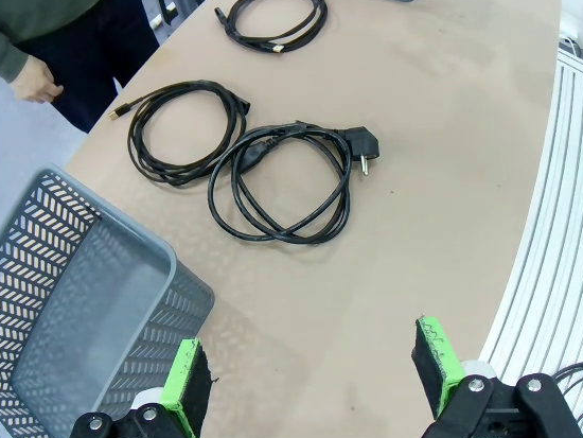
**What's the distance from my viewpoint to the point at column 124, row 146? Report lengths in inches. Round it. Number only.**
20

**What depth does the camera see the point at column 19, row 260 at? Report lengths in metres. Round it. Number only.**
0.36

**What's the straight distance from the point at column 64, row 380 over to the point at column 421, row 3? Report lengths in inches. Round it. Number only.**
30

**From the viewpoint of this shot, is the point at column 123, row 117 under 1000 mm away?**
Yes

